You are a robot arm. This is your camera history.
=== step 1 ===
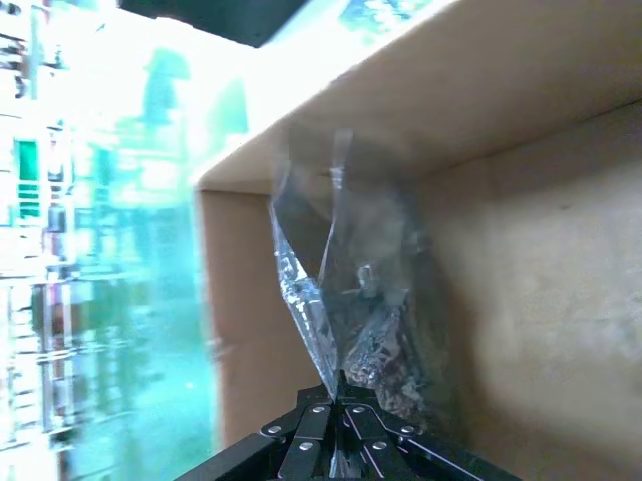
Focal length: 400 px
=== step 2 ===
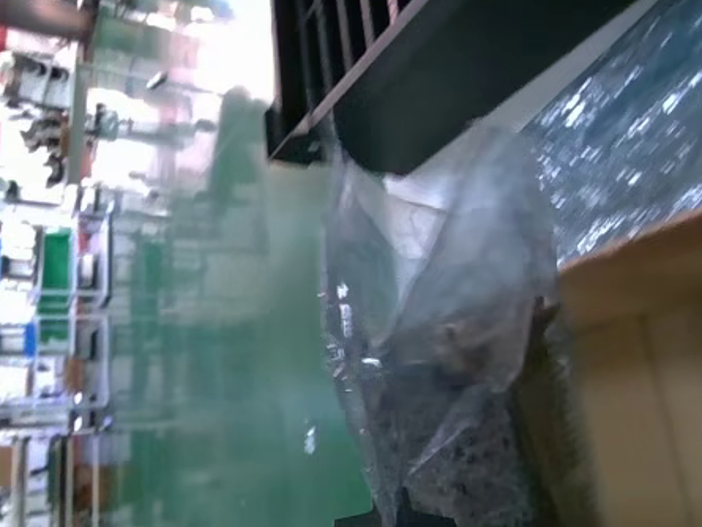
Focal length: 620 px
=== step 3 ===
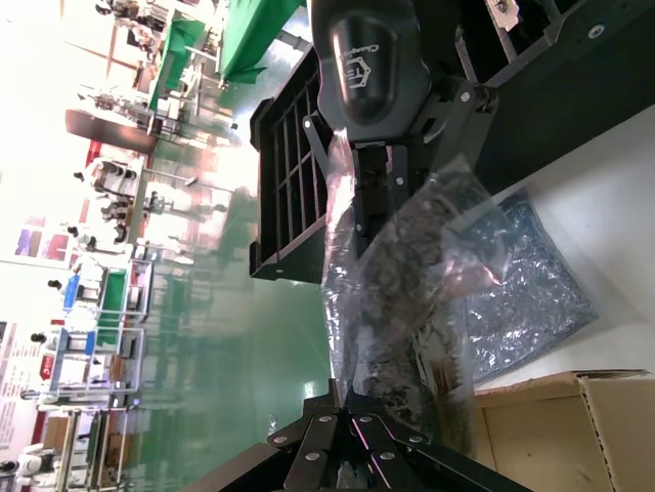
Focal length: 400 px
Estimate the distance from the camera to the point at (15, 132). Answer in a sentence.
I'd estimate 615 cm.
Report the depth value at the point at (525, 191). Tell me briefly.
44 cm, roughly.
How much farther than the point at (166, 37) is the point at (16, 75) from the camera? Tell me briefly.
Close to 120 cm.
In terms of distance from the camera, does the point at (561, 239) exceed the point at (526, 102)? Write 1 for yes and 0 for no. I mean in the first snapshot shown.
1
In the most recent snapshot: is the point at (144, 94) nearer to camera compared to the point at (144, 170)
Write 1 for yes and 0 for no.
0
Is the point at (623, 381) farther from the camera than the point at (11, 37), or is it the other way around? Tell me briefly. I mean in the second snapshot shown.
Farther: the point at (11, 37)
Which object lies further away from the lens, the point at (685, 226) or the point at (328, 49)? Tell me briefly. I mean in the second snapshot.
The point at (328, 49).
